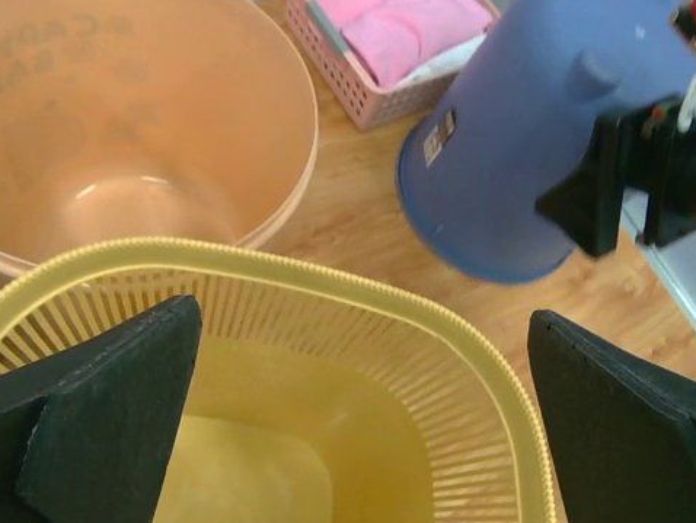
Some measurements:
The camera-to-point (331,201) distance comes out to 0.630 m.
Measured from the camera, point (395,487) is 0.367 m away.
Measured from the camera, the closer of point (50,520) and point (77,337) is point (50,520).
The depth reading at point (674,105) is 0.325 m.
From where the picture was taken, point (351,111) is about 0.674 m away.
